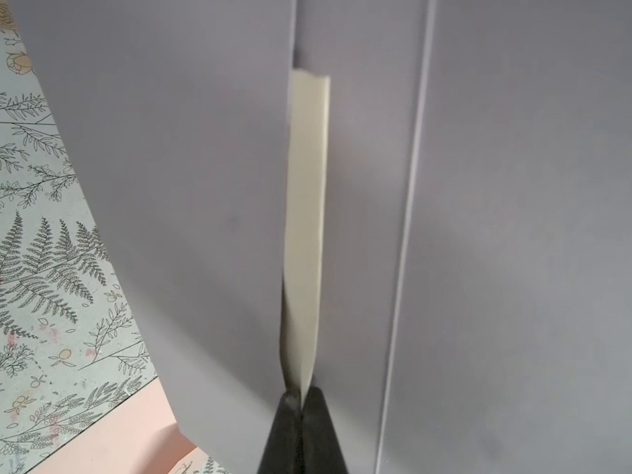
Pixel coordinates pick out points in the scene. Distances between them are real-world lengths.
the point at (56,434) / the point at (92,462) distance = 4cm
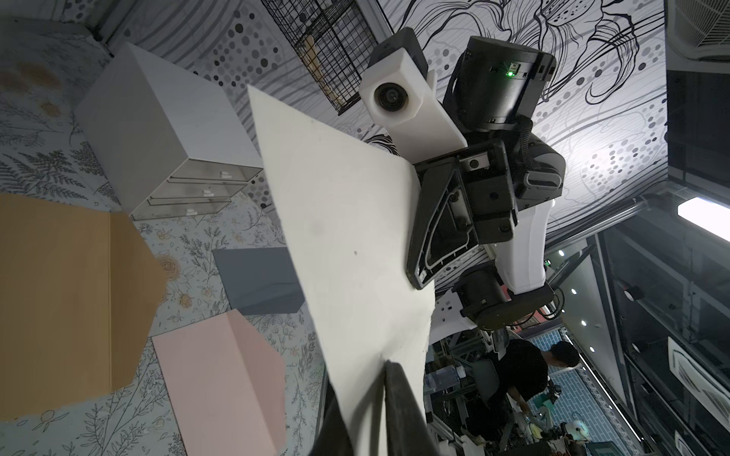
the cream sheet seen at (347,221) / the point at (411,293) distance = 7cm
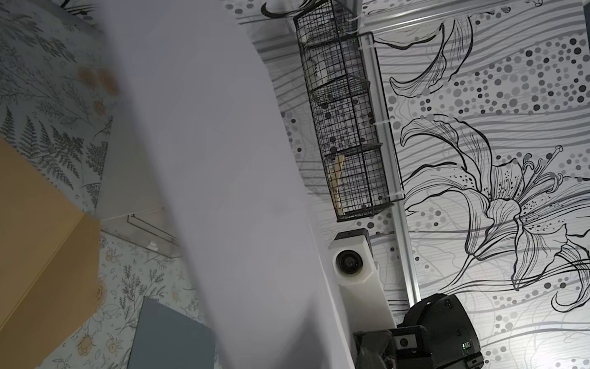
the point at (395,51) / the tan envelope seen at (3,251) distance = 69cm
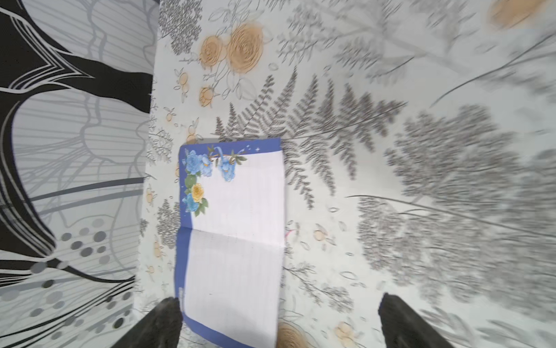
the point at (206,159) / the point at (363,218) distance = 16cm
